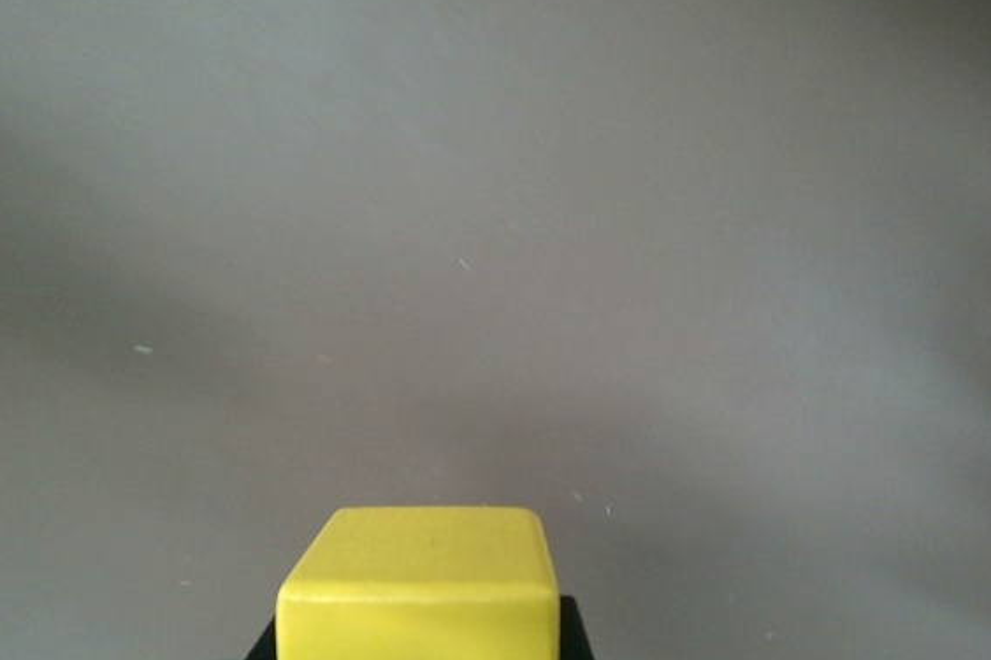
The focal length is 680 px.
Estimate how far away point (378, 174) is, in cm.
37.7
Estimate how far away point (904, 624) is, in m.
0.419
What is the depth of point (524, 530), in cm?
15.5
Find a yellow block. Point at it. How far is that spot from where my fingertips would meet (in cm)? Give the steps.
Where the fingertips would meet: at (435, 632), depth ≈ 16.4 cm
Yellow block: at (419, 611), depth ≈ 11.9 cm
Forward = object depth - fingertip depth = 11.9 - 16.4 = -4.5 cm
Right of the fingertips ≈ 0.0 cm
Down from the fingertips ≈ -2.0 cm
Straight-line distance = √(forward² + right² + down²) = √((-4.5)² + 0.0² + (-2.0)²) = 4.9 cm
